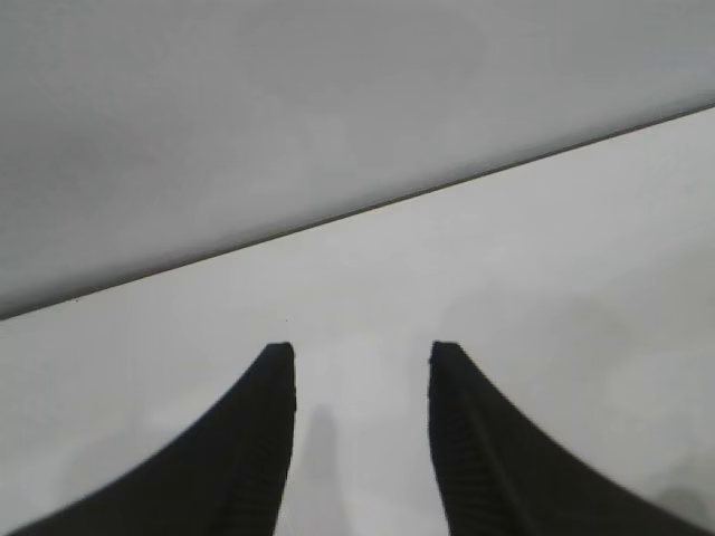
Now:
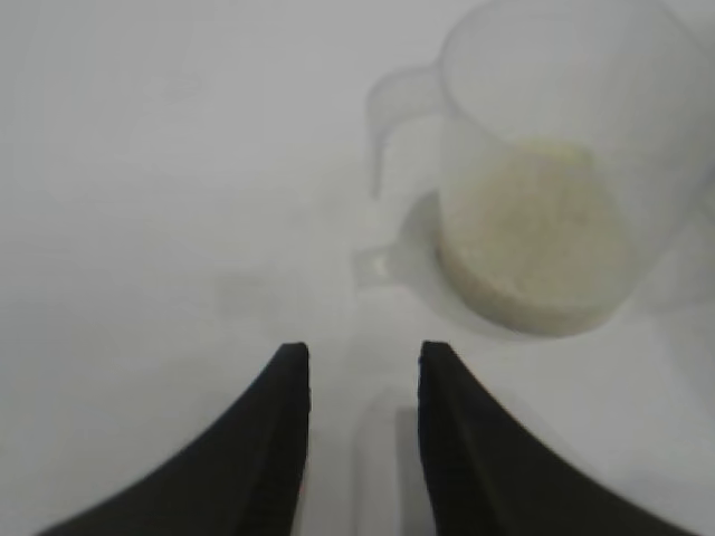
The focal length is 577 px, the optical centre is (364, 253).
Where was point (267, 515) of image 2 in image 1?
on the gripper
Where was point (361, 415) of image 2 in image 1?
out of view
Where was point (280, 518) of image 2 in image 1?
on the gripper
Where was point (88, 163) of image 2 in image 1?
out of view
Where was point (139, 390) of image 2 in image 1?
out of view
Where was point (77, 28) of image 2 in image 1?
out of view
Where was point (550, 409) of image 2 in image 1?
out of view
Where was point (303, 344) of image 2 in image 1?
on the gripper
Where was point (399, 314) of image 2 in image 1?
out of view
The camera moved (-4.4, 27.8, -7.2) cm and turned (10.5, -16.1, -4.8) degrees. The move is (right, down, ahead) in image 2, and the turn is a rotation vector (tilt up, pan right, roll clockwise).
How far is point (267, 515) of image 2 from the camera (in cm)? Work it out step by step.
Match in image 1: it moves with the camera, so can't triangulate
Depth by eye ≈ 7.7 cm
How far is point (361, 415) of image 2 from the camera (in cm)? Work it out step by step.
Match in image 1: out of view, so can't triangulate
Depth by eye ≈ 16.8 cm
